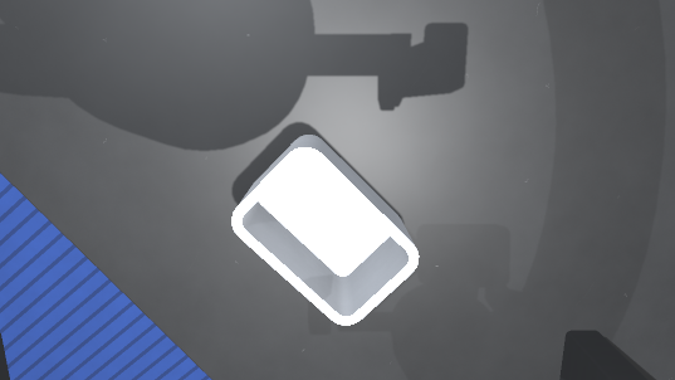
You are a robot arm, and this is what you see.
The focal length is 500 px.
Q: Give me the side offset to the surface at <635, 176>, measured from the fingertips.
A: right 9.5 in
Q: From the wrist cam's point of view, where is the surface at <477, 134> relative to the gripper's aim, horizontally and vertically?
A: right 4.5 in / up 0.5 in
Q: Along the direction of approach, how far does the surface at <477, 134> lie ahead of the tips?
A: about 11.8 in
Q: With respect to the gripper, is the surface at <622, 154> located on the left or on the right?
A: right
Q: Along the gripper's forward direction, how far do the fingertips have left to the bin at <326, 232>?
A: about 11.5 in
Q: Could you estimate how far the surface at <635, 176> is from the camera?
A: about 15.4 in
